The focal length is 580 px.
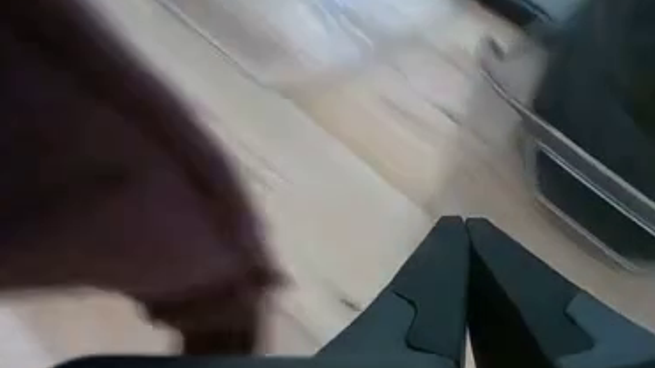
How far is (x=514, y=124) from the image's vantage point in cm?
38.1

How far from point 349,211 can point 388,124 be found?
0.075 m

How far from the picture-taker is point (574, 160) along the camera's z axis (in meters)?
0.283

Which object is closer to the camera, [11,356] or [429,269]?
[429,269]

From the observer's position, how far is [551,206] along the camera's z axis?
1.032 feet

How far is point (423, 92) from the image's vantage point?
38.4cm

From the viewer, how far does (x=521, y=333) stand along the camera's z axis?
6.8 centimetres

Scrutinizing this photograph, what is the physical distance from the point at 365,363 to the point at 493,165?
1.085ft

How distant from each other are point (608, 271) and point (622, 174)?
6.7cm

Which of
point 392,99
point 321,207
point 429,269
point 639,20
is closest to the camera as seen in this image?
point 429,269

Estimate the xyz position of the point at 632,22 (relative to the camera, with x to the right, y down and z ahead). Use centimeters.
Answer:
(13.2, -7.0, 22.9)

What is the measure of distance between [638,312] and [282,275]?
19.2cm

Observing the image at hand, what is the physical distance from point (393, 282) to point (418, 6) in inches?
16.08

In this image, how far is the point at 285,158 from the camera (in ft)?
1.064

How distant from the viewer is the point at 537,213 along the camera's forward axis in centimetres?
33.0

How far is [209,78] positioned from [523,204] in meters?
0.202

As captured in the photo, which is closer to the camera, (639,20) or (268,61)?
(639,20)

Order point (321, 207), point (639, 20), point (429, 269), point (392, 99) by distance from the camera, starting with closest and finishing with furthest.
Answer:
1. point (429, 269)
2. point (639, 20)
3. point (321, 207)
4. point (392, 99)

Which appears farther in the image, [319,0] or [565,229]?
[319,0]

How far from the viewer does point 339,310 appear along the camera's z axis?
0.273 metres

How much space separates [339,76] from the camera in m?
0.377

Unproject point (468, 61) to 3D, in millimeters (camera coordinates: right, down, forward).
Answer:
(106, -92, 418)

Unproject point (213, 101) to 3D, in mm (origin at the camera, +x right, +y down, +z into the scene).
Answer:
(-65, -48, 342)
